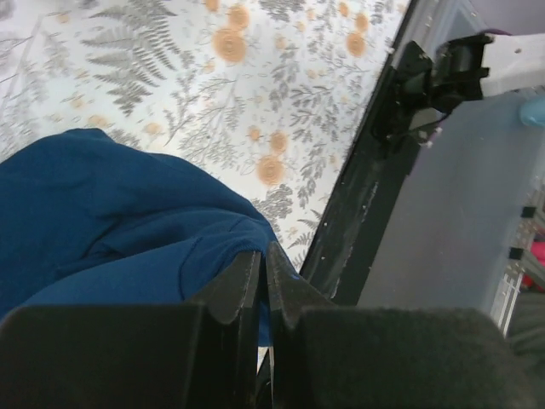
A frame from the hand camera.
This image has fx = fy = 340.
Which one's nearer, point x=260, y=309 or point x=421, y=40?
point x=260, y=309
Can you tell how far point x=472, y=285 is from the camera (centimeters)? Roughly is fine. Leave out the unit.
68
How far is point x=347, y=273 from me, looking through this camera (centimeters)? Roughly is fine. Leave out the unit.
53
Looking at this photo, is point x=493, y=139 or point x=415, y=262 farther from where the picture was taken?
point x=493, y=139
